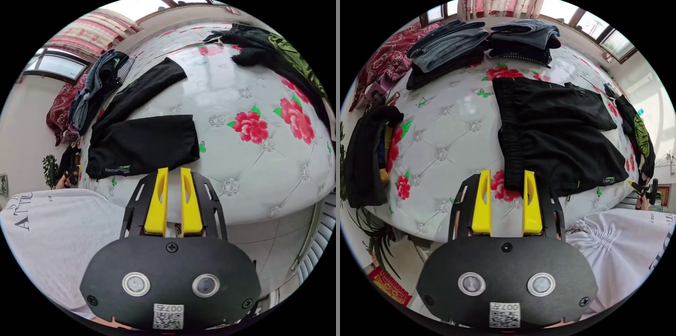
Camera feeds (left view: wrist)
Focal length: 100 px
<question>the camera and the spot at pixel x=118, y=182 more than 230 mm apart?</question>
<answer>yes</answer>
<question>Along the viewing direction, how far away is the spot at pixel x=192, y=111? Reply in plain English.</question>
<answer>The camera is 230 mm from the spot at pixel x=192, y=111.</answer>
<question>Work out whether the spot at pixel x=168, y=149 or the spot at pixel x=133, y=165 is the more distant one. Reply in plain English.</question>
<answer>I think the spot at pixel x=133, y=165.</answer>
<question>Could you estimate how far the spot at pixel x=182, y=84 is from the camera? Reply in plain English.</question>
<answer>It's about 250 mm away.</answer>
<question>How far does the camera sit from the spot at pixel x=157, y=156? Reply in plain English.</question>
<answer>It's 254 mm away.</answer>
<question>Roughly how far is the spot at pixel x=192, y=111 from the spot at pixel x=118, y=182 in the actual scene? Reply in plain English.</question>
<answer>Roughly 357 mm in a straight line.</answer>
